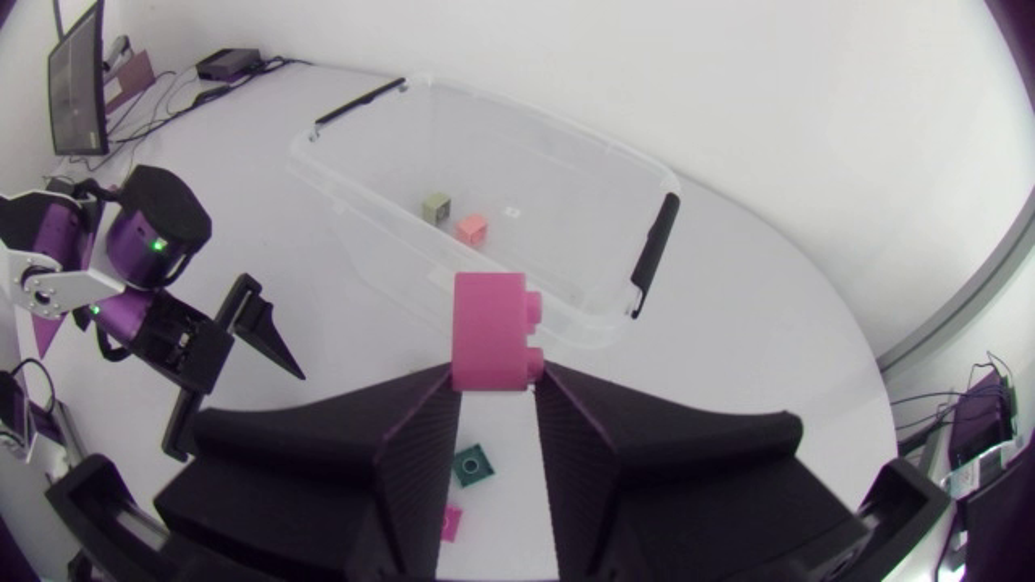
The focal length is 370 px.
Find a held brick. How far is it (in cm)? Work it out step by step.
Pixel: (494, 330)
Endpoints: (497, 272), (497, 390)
Size in the image = 390 - 272 = 118 px
Real size ≈ 3.1 cm
Distance = focal length · real size / size in the image = 370 · 3.1 / 118 = 9.7 cm
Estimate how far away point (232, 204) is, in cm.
43.2
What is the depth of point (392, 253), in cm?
27.6
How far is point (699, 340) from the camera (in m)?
0.39
